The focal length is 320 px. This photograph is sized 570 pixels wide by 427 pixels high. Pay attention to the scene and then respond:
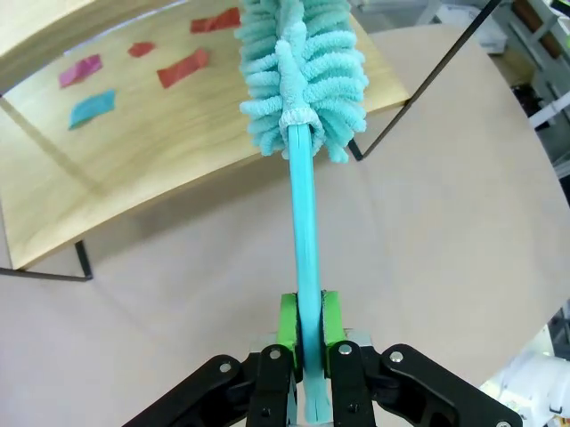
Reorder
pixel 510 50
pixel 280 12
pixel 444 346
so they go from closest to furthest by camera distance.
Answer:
pixel 280 12, pixel 444 346, pixel 510 50

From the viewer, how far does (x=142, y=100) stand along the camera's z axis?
249 millimetres

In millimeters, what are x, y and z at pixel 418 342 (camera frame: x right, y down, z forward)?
(177, 168, 396)

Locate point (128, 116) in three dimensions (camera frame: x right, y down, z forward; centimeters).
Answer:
(-13.7, -8.7, 24.5)

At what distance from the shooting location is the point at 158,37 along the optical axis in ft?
0.869

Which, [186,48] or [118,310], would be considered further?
[118,310]

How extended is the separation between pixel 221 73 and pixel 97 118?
0.118 m

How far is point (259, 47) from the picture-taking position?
13.1 cm

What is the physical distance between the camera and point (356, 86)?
5.01 inches

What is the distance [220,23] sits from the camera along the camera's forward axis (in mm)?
275

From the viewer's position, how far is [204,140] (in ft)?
0.812

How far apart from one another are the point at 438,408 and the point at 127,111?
0.291 m

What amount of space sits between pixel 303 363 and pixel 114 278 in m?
0.331

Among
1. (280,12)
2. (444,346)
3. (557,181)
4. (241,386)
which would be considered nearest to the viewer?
(241,386)

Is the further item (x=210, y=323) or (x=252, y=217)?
(x=252, y=217)

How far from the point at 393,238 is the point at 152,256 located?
0.314 m

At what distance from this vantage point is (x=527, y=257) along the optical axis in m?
0.446

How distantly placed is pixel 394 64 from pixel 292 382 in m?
0.530

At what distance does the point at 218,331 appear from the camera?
37.2 centimetres

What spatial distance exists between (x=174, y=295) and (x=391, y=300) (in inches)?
10.95

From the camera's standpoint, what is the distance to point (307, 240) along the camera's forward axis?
0.427 feet

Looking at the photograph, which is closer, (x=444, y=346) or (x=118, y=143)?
(x=118, y=143)

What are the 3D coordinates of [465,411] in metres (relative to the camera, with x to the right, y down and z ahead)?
(0.049, 0.054, 0.069)
